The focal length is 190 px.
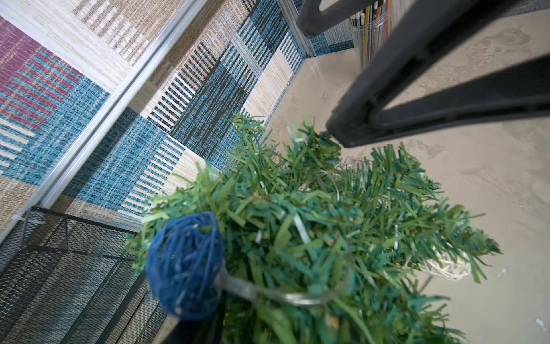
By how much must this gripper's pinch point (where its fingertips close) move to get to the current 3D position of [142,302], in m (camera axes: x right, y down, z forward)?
(-0.319, 0.278, 0.404)

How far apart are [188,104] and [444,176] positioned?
0.590 metres

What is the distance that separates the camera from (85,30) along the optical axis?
36.7 centimetres

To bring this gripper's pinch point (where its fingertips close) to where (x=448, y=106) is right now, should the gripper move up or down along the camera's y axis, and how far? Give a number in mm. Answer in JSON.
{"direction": "up", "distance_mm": 67}

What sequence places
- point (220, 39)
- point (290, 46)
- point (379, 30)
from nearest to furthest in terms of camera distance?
point (379, 30) → point (220, 39) → point (290, 46)

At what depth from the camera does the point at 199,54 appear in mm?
530

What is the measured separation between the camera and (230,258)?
0.252ft

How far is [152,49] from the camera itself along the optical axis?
403 mm

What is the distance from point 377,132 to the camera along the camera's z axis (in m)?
0.065

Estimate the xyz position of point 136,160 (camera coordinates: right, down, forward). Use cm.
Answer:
(-31.8, -1.4, 47.3)

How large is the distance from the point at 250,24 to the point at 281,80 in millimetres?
202

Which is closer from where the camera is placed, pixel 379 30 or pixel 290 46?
pixel 379 30

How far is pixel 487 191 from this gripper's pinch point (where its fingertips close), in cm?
39.4

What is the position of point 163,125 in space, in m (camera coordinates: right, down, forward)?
(-0.266, -0.102, 0.500)

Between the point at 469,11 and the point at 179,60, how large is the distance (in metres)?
0.577

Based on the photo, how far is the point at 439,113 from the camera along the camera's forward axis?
55mm

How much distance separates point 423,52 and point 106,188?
1.873ft

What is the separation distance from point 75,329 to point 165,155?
1.360 feet

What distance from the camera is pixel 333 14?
124 mm

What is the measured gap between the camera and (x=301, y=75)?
2.369 ft

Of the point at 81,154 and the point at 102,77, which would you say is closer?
the point at 81,154

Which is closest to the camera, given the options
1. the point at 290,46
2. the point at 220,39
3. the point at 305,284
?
the point at 305,284

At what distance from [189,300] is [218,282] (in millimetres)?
10

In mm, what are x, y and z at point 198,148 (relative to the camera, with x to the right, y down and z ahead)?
(-201, -53, 577)

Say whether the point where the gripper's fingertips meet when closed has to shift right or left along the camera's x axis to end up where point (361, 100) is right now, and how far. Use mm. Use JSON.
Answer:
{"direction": "right", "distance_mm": 28}

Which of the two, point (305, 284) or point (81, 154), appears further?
point (81, 154)

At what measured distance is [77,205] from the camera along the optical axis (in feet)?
1.351
